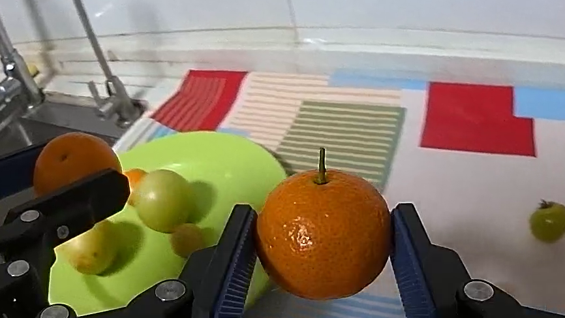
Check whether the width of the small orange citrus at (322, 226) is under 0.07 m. yes
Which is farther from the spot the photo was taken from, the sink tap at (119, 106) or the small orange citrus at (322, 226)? the sink tap
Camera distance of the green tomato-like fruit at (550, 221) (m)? 0.230 m
